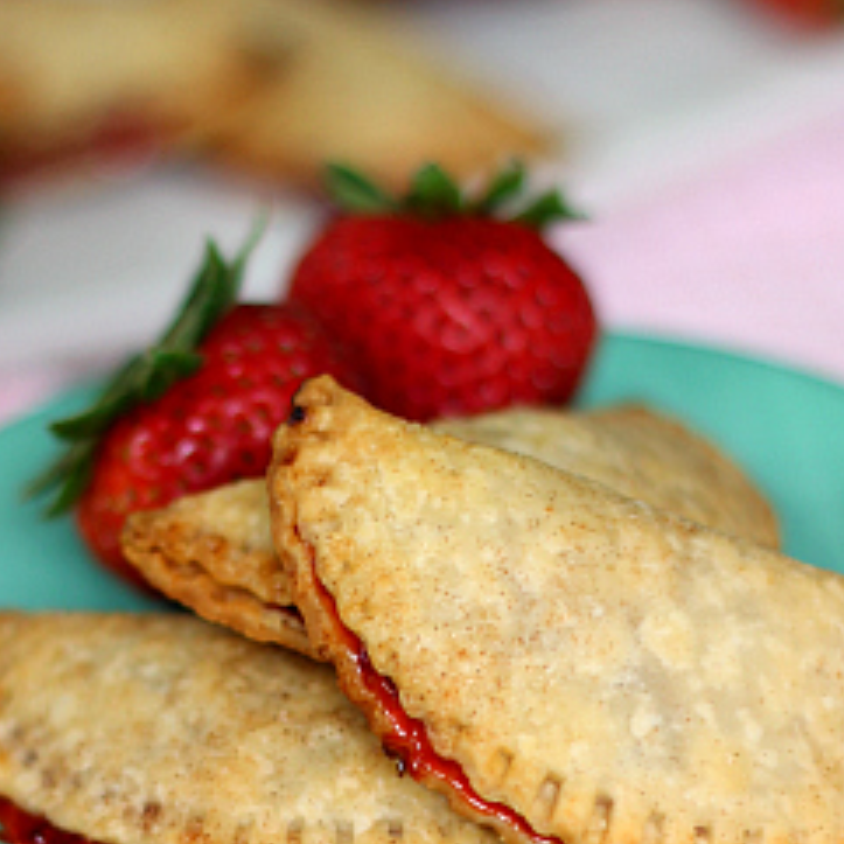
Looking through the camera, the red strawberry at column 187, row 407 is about 0.461 m away.
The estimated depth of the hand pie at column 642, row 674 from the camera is 0.430 m.
